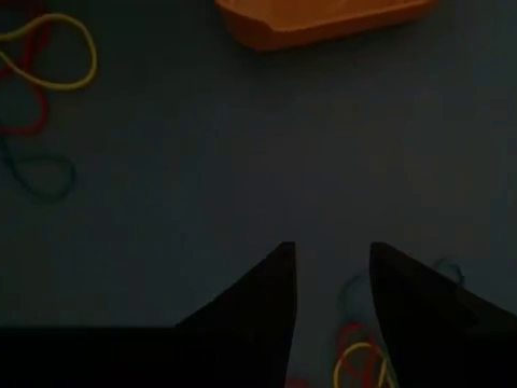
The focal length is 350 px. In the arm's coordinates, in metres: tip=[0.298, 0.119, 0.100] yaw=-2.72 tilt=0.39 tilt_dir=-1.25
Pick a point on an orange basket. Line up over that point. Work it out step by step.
Orange basket: at (273, 25)
Spot straight below the gripper: (314, 232)
Offset right in the picture ≈ -0.024 m
Offset up in the picture ≈ 0.107 m
Picture right, in the arm's axes = (cos(yaw), sin(yaw)) = (cos(-2.72), sin(-2.72)) = (-0.912, -0.409)
Picture up, in the arm's axes = (-sin(yaw), cos(yaw)) = (0.409, -0.912)
Move = offset right * picture right + offset up * picture up = -0.024 * (-0.912, -0.409) + 0.107 * (0.409, -0.912) = (0.066, -0.088) m
New position = tip + move = (0.298, 0.119) + (0.066, -0.088) = (0.364, 0.031) m
Length of the move = sqrt(0.066^2 + (-0.088)^2) = 0.110 m
Lined up before the move (within 0.02 m)? 0.110 >= 0.02, so no
